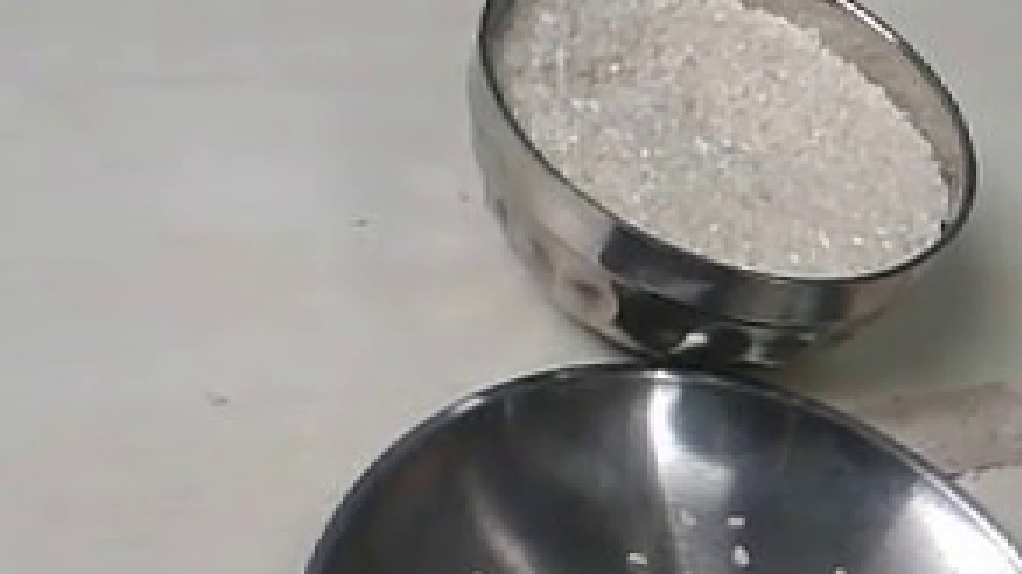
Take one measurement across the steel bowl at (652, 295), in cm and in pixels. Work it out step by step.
True size: about 13.9 cm
Edges: (472, 126), (974, 176)
Size in the image = sqrt((974 - 472)^2 + (176 - 126)^2) = 504 px
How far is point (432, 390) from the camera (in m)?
0.447
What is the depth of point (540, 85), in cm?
45.2
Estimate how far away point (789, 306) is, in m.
0.425
